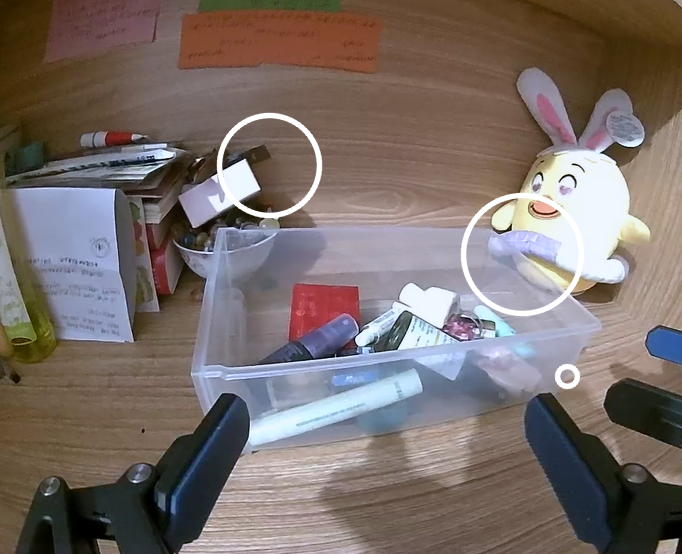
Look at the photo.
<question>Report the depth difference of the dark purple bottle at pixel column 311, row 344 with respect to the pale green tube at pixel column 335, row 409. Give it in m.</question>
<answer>The gap is 0.049 m.</answer>
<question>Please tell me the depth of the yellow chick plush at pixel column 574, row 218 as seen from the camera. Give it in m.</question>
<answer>The yellow chick plush at pixel column 574, row 218 sits about 0.321 m away.</answer>
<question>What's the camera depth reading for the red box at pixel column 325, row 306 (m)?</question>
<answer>0.286 m.</answer>
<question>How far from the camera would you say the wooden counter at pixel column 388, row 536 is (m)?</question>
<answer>0.154 m from the camera.</answer>
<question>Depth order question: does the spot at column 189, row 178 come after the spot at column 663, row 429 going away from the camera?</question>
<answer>yes</answer>
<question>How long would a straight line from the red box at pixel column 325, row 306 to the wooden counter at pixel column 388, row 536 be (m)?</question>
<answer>Somewhere around 0.177 m.</answer>
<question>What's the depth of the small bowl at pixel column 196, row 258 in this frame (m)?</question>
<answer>The depth is 0.311 m.</answer>
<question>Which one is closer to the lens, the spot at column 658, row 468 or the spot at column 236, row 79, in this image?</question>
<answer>The nearer one is the spot at column 658, row 468.</answer>
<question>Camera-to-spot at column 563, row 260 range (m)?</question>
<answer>0.313 m, roughly.</answer>
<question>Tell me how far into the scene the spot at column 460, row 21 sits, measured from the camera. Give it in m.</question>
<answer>Close to 0.323 m.</answer>
